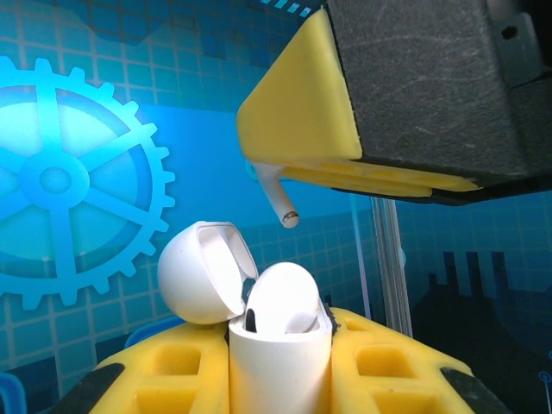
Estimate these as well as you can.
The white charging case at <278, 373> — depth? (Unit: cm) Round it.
Measured from the camera, the white charging case at <278, 373> is 7 cm away.
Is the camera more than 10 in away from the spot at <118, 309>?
Yes.
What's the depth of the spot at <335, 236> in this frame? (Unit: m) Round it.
The spot at <335, 236> lies at roughly 0.67 m from the camera.
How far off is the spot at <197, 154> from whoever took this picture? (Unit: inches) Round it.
In camera coordinates, the spot at <197, 154> has a depth of 20 in.
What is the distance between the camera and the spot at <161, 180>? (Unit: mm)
Relative to the camera, the spot at <161, 180> sits at a depth of 471 mm.
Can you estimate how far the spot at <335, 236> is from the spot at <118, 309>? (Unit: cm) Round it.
The spot at <118, 309> and the spot at <335, 236> are 41 cm apart.
